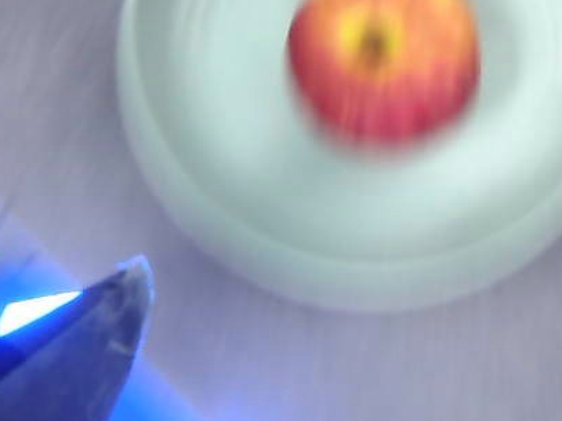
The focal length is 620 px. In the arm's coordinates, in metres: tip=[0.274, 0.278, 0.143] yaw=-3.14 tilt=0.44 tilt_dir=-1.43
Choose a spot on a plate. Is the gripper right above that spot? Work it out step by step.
Plate: at (332, 225)
Where the gripper would land: (385, 242)
Gap right in the image ≈ -0.023 m
Gap up in the image ≈ 0.007 m
Image right, in the arm's axes = (cos(yaw), sin(yaw)) = (cos(-3.14), sin(-3.14)) = (-1.000, -0.002)
Image up, in the arm's axes = (-sin(yaw), cos(yaw)) = (0.002, -1.000)
Move = gap right × image right + gap up × image up = -0.023 × (-1.000, -0.002) + 0.007 × (0.002, -1.000) = (0.023, -0.007) m
Target = tip + move = (0.274, 0.278) + (0.023, -0.007) = (0.297, 0.271) m
Length of the move = √(0.023² + (-0.007)²) = 0.024 m
Lined up (within 0.02 m)? 0.024 ≥ 0.02, so no
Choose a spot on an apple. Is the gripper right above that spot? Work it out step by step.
Apple: at (383, 32)
Where the gripper would land: (385, 242)
Gap right in the image ≈ 0.000 m
Gap up in the image ≈ 0.071 m
Image right, in the arm's axes = (cos(yaw), sin(yaw)) = (cos(-3.14), sin(-3.14)) = (-1.000, -0.002)
Image up, in the arm's axes = (-sin(yaw), cos(yaw)) = (0.002, -1.000)
Move = gap right × image right + gap up × image up = 0.000 × (-1.000, -0.002) + 0.071 × (0.002, -1.000) = (0.000, -0.071) m
Target = tip + move = (0.274, 0.278) + (0.000, -0.071) = (0.274, 0.207) m
Length of the move = √(0.000² + (-0.071)²) = 0.071 m
Lined up (within 0.02 m)? 0.071 ≥ 0.02, so no
